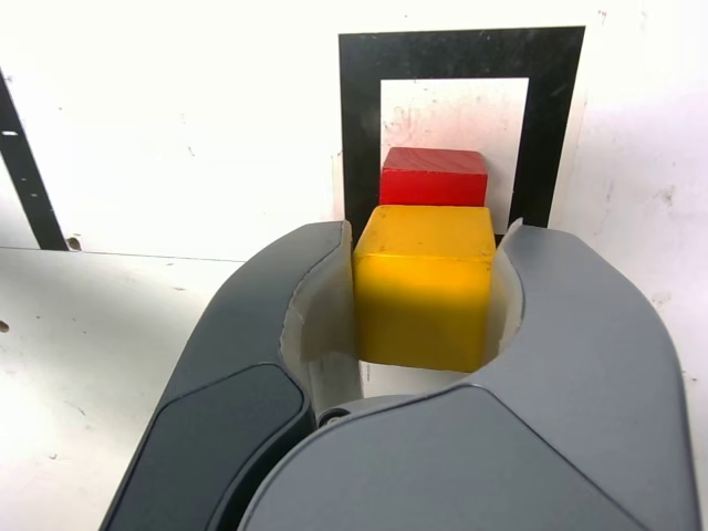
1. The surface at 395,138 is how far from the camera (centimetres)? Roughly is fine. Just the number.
20
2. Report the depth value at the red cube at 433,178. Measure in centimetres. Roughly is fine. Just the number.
16
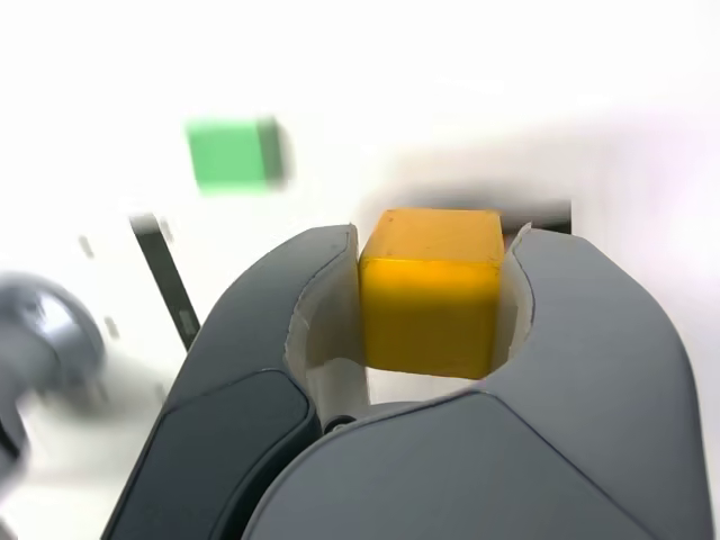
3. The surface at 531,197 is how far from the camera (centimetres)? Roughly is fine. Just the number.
27
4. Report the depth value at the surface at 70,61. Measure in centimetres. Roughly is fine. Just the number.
26
